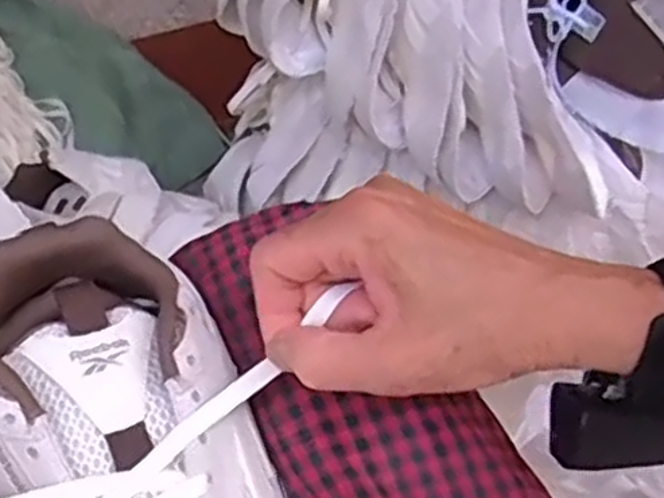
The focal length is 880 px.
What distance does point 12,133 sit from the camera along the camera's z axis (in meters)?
0.970

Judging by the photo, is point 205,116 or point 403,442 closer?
point 403,442

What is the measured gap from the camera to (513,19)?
0.656m

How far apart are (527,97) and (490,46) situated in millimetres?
47

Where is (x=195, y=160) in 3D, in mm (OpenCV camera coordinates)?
(-156, -101, 1014)

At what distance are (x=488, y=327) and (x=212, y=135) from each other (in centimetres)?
76.3

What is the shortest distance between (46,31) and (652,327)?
0.961 metres

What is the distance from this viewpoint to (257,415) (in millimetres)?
375

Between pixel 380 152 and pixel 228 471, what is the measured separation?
458 mm

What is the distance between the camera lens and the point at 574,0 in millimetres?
782

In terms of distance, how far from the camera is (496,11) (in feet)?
2.174

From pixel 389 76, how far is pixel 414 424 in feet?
1.410

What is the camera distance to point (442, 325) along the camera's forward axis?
1.010ft

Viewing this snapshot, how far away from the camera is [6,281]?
1.144ft

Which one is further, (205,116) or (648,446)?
(205,116)

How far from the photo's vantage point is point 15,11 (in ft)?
3.724

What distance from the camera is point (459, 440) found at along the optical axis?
37.0 cm

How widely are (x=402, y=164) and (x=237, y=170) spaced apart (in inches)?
8.67

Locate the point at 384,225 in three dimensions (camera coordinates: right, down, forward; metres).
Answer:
(0.019, -0.008, 0.316)

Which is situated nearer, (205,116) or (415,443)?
(415,443)

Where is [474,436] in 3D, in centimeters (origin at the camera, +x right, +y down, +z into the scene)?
(6.1, 8.0, 37.5)
